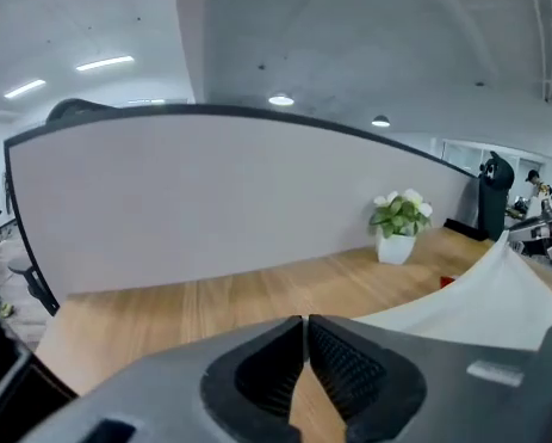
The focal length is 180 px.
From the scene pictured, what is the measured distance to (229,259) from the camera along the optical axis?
10.84 inches

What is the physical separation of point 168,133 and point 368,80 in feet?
17.50

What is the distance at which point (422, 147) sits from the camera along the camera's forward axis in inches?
170.75

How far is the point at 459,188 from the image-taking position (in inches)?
20.50

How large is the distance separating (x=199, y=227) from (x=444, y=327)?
1.150 feet

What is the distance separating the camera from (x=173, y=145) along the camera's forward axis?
0.20 m

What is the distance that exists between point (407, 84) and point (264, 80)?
11.883 ft

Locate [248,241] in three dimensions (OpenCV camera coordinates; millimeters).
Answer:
(-42, 31, 277)

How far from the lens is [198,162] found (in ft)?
0.71

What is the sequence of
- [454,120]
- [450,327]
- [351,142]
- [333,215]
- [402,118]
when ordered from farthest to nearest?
1. [402,118]
2. [454,120]
3. [333,215]
4. [351,142]
5. [450,327]

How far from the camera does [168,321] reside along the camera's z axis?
187mm

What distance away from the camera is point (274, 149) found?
243mm

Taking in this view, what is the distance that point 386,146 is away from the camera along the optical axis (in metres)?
0.31

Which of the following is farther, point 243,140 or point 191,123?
point 243,140

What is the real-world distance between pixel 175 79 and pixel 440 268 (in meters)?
5.16

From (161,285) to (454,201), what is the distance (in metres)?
0.97

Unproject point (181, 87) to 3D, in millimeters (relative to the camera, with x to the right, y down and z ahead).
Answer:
(-2204, -3001, 3416)

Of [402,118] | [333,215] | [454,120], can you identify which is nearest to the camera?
[333,215]

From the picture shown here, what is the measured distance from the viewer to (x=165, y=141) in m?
0.19

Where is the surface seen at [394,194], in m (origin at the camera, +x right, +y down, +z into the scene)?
(0.233, -0.057, 0.311)

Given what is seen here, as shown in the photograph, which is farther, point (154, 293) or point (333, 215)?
point (333, 215)

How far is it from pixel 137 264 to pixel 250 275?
0.556 ft
